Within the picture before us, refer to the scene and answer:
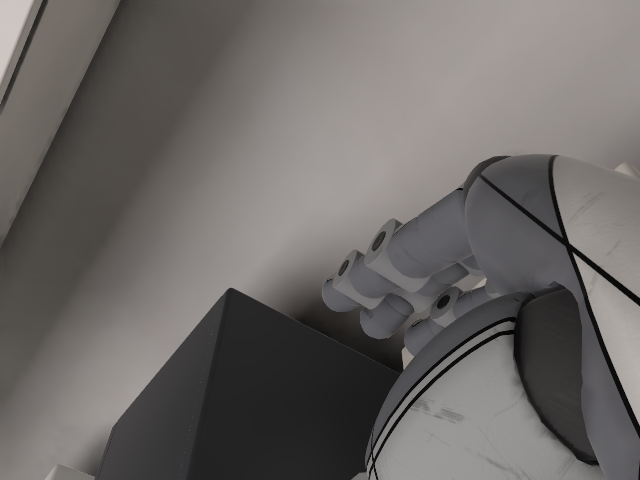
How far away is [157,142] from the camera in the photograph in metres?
0.745

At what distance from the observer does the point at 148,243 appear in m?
0.842

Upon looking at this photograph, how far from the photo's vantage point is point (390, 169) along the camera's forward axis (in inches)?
29.93

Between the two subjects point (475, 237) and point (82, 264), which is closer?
point (475, 237)

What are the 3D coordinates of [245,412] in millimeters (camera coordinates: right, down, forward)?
(-72, 168, 586)

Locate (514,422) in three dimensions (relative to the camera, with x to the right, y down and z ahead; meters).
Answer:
(0.026, 0.024, 0.080)

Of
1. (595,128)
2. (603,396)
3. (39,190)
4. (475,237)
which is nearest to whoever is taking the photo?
(603,396)

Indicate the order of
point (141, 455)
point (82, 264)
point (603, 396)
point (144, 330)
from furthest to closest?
1. point (144, 330)
2. point (82, 264)
3. point (141, 455)
4. point (603, 396)

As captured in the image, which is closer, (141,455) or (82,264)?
(141,455)

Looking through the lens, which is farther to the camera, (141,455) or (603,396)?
(141,455)

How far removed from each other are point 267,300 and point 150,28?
41.8 cm

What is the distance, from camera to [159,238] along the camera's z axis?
32.94 inches

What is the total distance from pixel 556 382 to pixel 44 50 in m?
0.428

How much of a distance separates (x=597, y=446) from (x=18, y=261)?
3.033 feet

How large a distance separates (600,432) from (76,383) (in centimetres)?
108.6

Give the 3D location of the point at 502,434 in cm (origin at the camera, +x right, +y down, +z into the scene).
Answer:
(2.5, 2.6, 8.1)

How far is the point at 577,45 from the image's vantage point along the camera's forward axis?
65.9cm

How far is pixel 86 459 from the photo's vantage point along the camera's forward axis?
1.173 meters

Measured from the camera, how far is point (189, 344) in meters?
0.721

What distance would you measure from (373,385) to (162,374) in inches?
10.49

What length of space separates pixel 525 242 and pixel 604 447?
38mm

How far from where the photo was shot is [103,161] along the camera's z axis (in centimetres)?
76.4

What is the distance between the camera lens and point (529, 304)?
0.295 ft
